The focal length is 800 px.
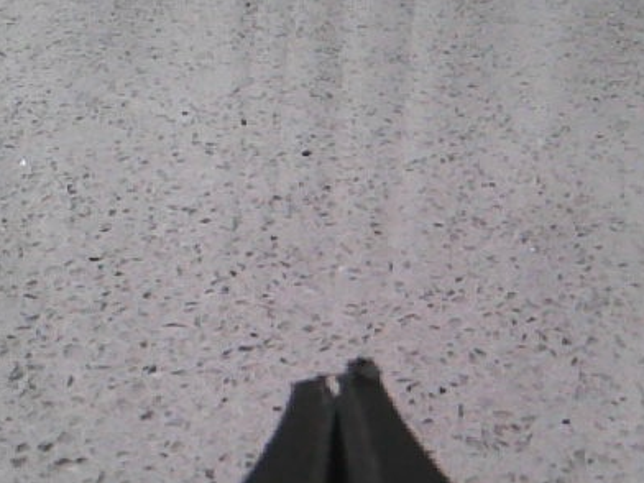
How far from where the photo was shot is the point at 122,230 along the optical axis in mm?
217

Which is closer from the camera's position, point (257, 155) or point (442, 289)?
point (442, 289)

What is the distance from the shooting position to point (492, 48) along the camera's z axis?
307mm

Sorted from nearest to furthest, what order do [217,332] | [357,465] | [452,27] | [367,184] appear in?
[357,465]
[217,332]
[367,184]
[452,27]

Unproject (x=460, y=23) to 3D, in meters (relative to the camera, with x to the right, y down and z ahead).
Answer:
(0.056, -0.088, 0.323)

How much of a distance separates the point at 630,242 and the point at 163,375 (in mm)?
128

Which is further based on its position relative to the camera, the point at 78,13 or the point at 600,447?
the point at 78,13

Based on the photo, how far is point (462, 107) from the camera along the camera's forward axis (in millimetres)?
271

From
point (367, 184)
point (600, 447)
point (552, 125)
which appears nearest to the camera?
point (600, 447)

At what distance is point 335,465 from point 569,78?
23.4 cm

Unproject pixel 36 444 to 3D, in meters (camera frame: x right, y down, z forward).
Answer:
(-0.057, 0.040, 0.164)

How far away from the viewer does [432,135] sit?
0.26 metres

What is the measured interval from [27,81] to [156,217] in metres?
0.09

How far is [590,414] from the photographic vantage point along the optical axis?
0.561 feet

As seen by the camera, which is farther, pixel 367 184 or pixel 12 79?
pixel 12 79

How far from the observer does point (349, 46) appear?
305 mm

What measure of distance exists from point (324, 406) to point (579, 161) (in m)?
0.17

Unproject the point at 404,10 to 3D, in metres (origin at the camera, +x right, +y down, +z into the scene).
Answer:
(0.035, -0.097, 0.334)

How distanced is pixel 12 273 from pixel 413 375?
0.335 feet

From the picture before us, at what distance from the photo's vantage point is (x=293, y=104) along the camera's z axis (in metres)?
0.27

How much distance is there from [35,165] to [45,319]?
0.07 m

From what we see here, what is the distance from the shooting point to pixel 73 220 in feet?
0.72

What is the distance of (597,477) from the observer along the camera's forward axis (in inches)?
6.28
